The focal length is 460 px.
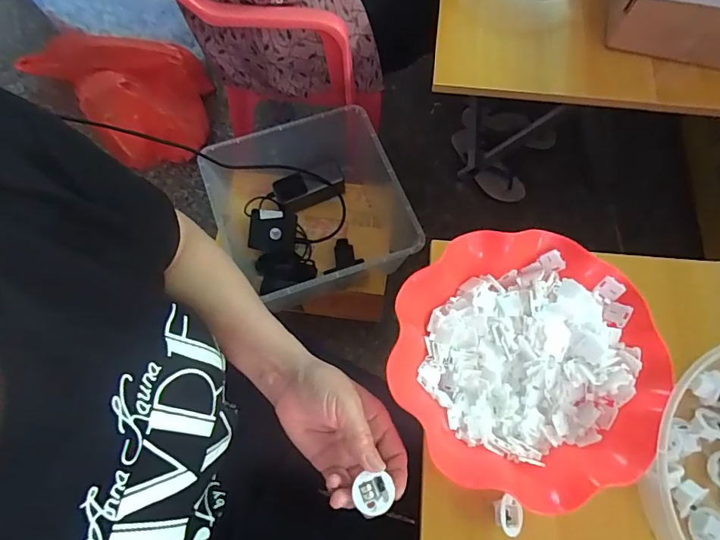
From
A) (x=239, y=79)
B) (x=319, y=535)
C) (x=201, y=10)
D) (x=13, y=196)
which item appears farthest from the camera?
(x=239, y=79)

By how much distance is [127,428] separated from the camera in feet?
0.917

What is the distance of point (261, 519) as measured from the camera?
475 mm

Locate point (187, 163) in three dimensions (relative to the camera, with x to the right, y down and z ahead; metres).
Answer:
(-0.443, -0.273, 1.185)

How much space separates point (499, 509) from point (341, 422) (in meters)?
0.151

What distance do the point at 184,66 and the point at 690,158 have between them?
1225mm

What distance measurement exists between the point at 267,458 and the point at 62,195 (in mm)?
367

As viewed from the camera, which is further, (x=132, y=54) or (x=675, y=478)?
(x=132, y=54)

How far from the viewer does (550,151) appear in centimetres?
118.8

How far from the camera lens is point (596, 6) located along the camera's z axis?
0.693 m

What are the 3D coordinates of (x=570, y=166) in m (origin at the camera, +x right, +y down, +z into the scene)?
(0.542, -0.267, 1.191)

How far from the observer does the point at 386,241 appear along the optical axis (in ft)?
2.961

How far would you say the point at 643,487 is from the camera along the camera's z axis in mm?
396

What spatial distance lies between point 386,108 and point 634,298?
1086 millimetres

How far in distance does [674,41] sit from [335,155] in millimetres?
564

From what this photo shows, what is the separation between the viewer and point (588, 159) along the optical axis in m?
1.162

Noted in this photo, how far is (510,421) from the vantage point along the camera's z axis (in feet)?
1.310

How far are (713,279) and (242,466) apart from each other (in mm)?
536

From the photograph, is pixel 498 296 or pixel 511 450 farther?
pixel 498 296

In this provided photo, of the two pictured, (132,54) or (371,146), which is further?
(132,54)

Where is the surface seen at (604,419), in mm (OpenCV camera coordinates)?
(208, 127, 392)

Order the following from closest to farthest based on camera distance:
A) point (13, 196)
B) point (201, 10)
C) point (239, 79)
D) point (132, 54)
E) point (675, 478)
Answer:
1. point (13, 196)
2. point (675, 478)
3. point (201, 10)
4. point (239, 79)
5. point (132, 54)

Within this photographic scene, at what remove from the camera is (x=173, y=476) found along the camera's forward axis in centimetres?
31.5
